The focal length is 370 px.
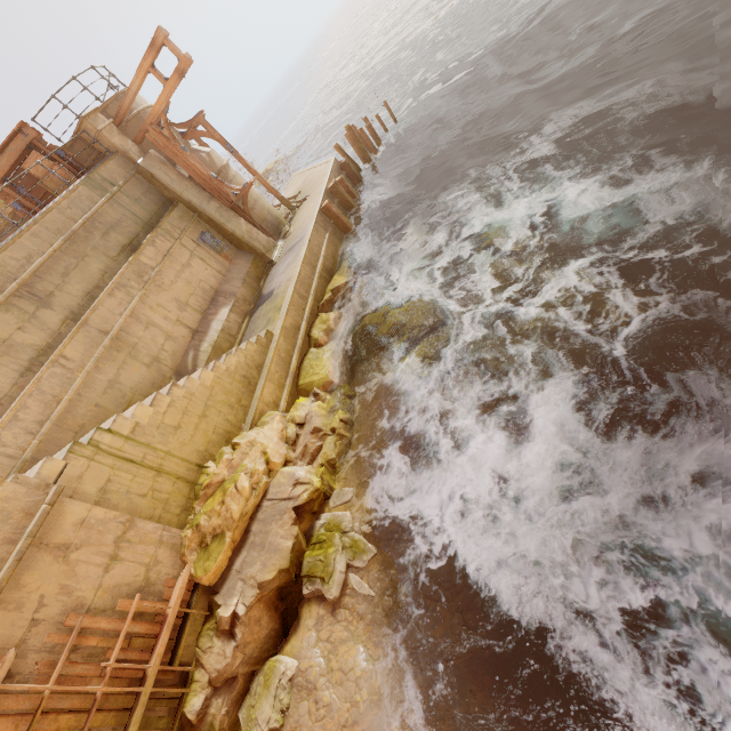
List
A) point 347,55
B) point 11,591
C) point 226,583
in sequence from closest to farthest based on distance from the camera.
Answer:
point 11,591, point 226,583, point 347,55

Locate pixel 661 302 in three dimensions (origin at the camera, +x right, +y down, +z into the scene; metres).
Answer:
(4.67, -1.00, 5.76)

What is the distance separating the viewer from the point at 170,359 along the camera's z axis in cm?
1060

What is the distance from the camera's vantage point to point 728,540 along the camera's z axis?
4035 millimetres

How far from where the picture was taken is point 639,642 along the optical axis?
4.07 m

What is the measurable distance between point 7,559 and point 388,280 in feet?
36.5

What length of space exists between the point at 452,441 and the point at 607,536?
8.73 ft

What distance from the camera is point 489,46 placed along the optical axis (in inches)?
725

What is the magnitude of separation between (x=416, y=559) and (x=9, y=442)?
8.31m

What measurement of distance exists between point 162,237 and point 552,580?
530 inches

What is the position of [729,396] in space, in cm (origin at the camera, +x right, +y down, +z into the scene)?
(470, 41, 472)

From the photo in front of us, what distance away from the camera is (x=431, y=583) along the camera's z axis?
18.7ft

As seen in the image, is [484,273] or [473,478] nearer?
[473,478]

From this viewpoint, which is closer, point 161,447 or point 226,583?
point 226,583

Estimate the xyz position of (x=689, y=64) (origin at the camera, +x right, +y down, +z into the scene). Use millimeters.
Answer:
(7614, -7076, 8594)

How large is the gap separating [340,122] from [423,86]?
14.7 meters

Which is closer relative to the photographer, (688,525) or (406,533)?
(688,525)

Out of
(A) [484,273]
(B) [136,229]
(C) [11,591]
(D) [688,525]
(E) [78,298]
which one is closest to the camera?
(D) [688,525]

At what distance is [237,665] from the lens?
5887 millimetres

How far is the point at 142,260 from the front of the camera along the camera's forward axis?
11.0m

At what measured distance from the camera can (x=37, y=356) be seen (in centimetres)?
839

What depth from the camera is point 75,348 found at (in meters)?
8.87

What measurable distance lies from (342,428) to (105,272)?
8.12 meters
